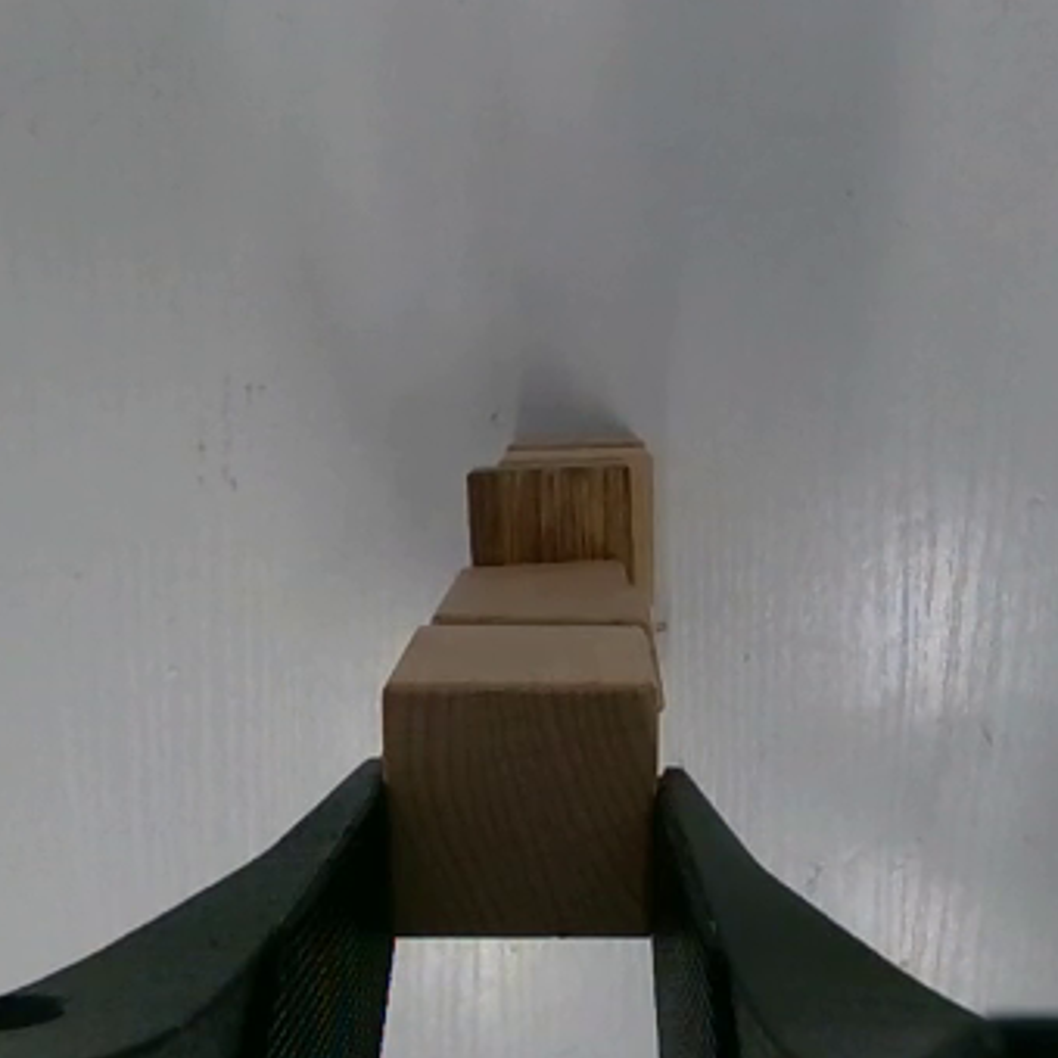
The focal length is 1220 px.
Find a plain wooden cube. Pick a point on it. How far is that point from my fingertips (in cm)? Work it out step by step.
Where the fingertips would meet: pixel (525, 791), depth ≈ 14.9 cm
Plain wooden cube: pixel (521, 729), depth ≈ 13.4 cm
Forward = object depth − fingertip depth = 13.4 − 14.9 = -1.5 cm
Right of the fingertips ≈ 0.0 cm
Down from the fingertips ≈ -0.8 cm
Distance = √(forward² + right² + down²) = √((-1.5)² + 0.0² + (-0.8)²) = 1.7 cm
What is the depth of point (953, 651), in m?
0.303
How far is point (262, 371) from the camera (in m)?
0.289
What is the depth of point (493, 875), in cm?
13.6
